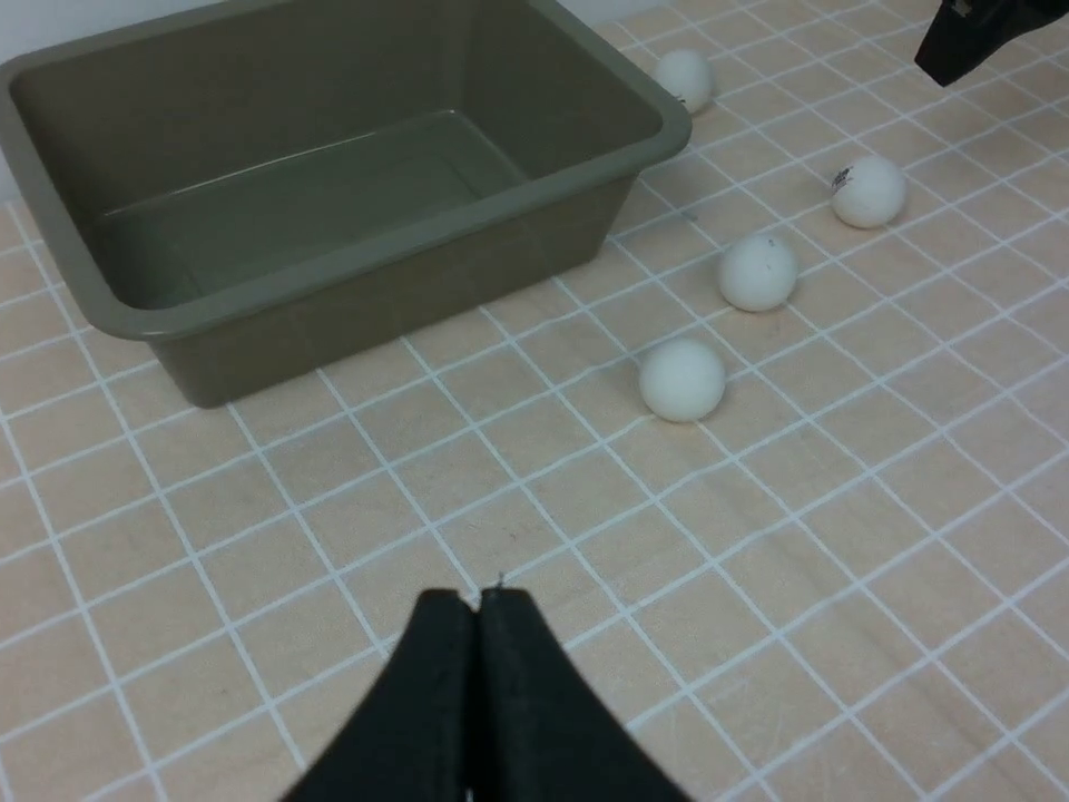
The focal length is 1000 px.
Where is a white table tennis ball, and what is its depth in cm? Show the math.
Pixel: (866, 202)
Opposite edges: (847, 165), (889, 220)
Size in the image = sqrt((889 - 847)^2 + (220 - 165)^2) = 69 px
True size ≈ 4.1 cm
Depth = focal length * true size / size in the image = 1000 * 4.1 / 69 = 59.4 cm
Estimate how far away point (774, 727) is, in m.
0.396
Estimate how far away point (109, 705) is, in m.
0.394
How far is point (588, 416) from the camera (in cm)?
50.2
